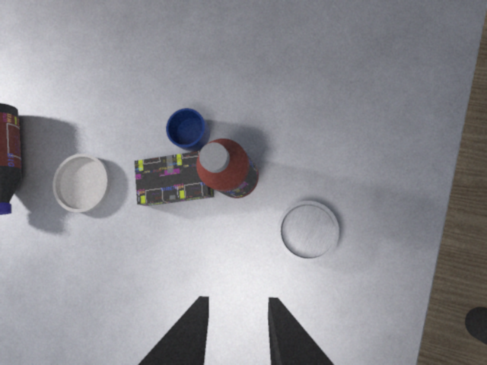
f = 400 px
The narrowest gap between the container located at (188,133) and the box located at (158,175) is 0.6 centimeters.
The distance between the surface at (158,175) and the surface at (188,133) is 7.4 centimeters.
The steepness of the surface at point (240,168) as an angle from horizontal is 57 deg.
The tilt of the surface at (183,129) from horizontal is 1 deg.
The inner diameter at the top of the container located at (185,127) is 4.8 centimeters.
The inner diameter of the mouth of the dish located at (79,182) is 7.6 centimeters.
